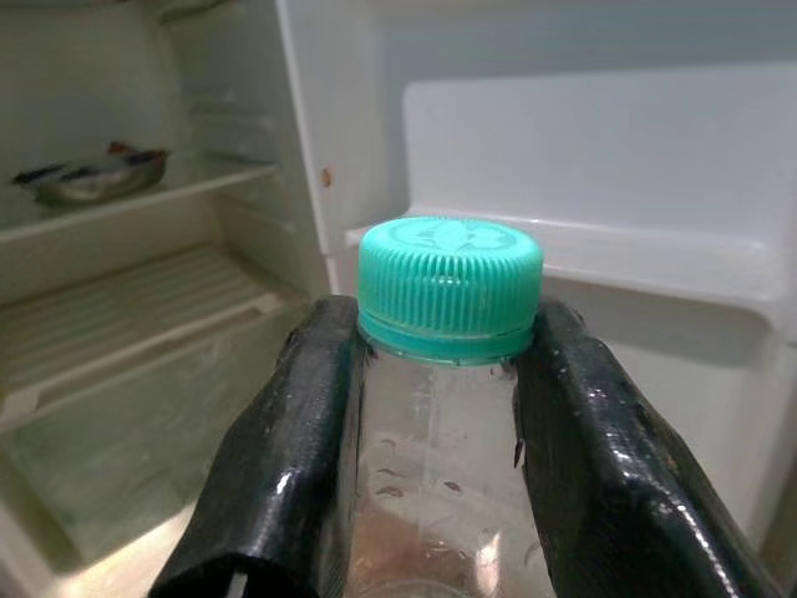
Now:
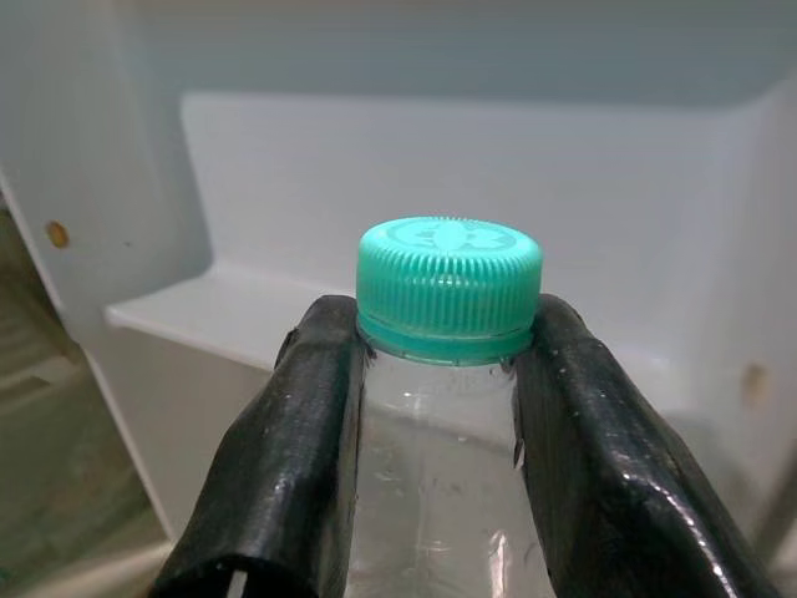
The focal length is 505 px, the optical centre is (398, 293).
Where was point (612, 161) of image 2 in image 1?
[730, 106]
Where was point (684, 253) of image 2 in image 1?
[784, 167]
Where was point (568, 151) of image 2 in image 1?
[697, 101]
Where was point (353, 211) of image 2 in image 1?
[529, 157]
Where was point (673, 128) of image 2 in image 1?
[777, 79]
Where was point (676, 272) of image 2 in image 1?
[778, 182]
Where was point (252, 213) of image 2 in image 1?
[448, 166]
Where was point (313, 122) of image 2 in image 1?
[506, 95]
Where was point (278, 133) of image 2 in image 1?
[477, 105]
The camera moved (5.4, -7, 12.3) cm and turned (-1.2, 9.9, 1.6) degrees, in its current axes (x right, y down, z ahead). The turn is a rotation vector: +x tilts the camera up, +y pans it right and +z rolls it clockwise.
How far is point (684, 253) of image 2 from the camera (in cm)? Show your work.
Same point in image 1: (784, 167)
Lens distortion: small
With the camera's turn undone = (784, 167) rotated by (1.2, -9.9, -1.6) degrees = (659, 161)
Disparity in y = 161 - 253 = -92 px
Pixels from centre = 161 - 293 = -132 px
Depth = (focal length * move down - pixels from centre * move ahead) / disparity = (505 * (-7) - (-132) * 12.3) / (-92) = (-3535 - (-1623.6)) / (-92) = -1911.4 / (-92) = 20.8 cm
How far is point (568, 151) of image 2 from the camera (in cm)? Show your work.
Same point in image 1: (697, 101)
Lens distortion: small
With the camera's turn undone = (697, 101) rotated by (1.2, -9.9, -1.6) degrees = (586, 98)
Disparity in y = 98 - 151 = -53 px
Pixels from centre = 98 - 293 = -195 px
Depth = (focal length * move down - pixels from centre * move ahead) / disparity = (505 * (-7) - (-195) * 12.3) / (-53) = (-3535 - (-2398.5)) / (-53) = -1136.5 / (-53) = 21.4 cm
